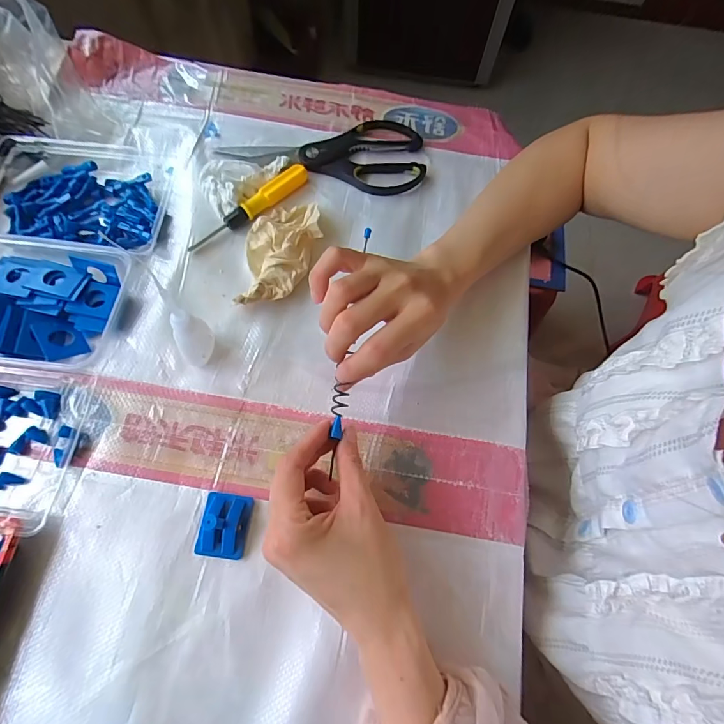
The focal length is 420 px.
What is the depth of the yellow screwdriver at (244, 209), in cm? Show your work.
Edges: (188, 251), (305, 168)
Physical size across the line of sight ≈ 14.2 cm
Size in pixels = √((305 − 188)² + (251 − 168)²) = 143 px
Distance from the camera = focal length × physical size / size in pixels = 420 × 14.2 / 143 = 41.7 cm
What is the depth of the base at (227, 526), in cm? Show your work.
Edges: (231, 494), (217, 558)
Physical size across the line of sight ≈ 4.8 cm
Size in pixels = √((231 − 217)² + (558 − 494)²) = 66 px
Distance from the camera = focal length × physical size / size in pixels = 420 × 4.8 / 66 = 30.5 cm
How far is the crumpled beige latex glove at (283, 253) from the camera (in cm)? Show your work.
Edges: (316, 204), (236, 303)
Physical size across the line of sight ≈ 11.8 cm
Size in pixels = √((316 − 236)² + (303 − 204)²) = 127 px
Distance from the camera = focal length × physical size / size in pixels = 420 × 11.8 / 127 = 39.0 cm
